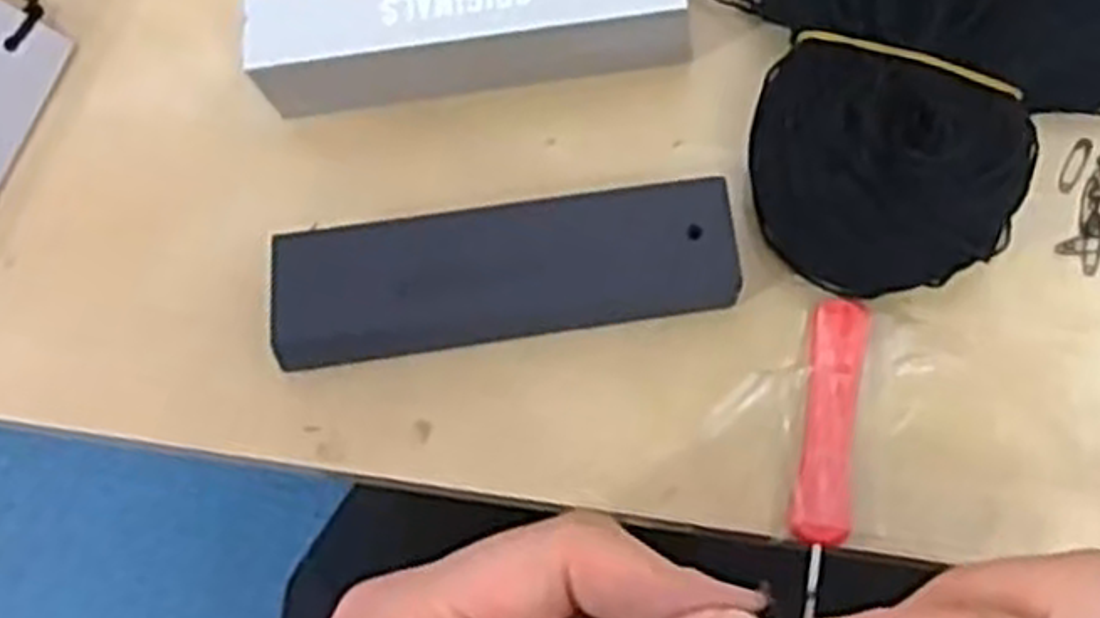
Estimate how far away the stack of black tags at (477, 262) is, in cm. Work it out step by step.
Opposite edges: (268, 307), (737, 241)
Real span ≈ 13.2 cm
Span in the image = √((737 - 268)² + (307 - 241)²) = 474 px
Focal length ≈ 1160 px
Distance = focal length · real span / span in the image = 1160 · 13.2 / 474 = 32.3 cm
